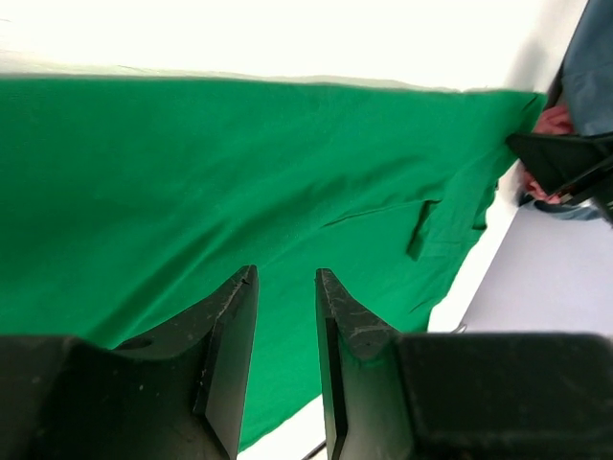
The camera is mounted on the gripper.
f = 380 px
left/right shift for the green t-shirt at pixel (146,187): Left by 5.7 centimeters.
forward fingertip travel left to the green t-shirt: 2.9 centimeters.
